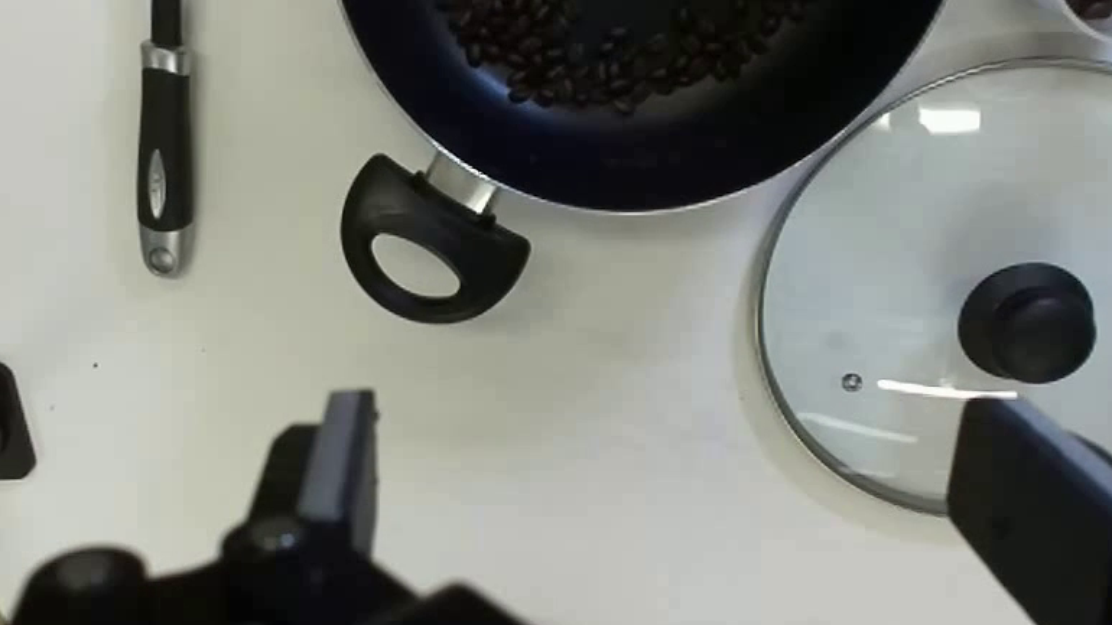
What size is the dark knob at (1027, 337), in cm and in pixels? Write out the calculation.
True size ≈ 5.7 cm
Edge pixels: (1027, 264), (1027, 383)
Apparent size = 383 − 264 = 119 px
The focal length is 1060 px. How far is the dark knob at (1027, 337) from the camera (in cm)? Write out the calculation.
Depth = focal length × true size ÷ apparent size = 1060 × 5.7 ÷ 119 = 50.8 cm
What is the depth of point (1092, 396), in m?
0.563
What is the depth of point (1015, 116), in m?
0.515
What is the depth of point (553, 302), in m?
0.582
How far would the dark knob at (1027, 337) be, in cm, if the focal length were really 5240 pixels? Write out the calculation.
Depth = focal length × true size ÷ apparent size = 5240 × 5.7 ÷ 119 = 251.0 cm
